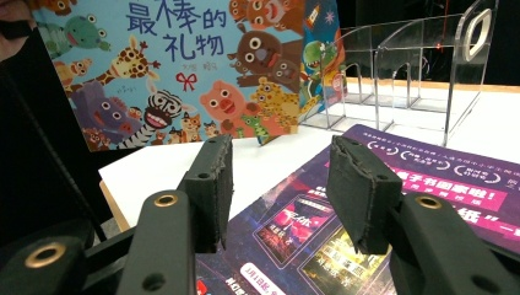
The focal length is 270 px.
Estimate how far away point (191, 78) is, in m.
0.319
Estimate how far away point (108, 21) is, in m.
0.282
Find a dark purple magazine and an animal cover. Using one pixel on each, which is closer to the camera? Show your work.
Dark purple magazine: at (422, 162), depth ≈ 23.3 cm
Animal cover: at (184, 68), depth ≈ 31.3 cm
Comparison: 23.3 < 31.3
Answer: dark purple magazine
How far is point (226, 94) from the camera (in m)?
0.332
